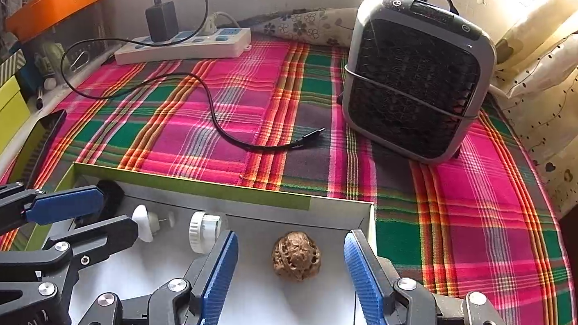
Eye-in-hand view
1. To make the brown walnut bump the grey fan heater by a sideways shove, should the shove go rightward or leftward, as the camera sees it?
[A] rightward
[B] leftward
[A] rightward
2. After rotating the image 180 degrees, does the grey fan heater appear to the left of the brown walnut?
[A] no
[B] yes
[B] yes
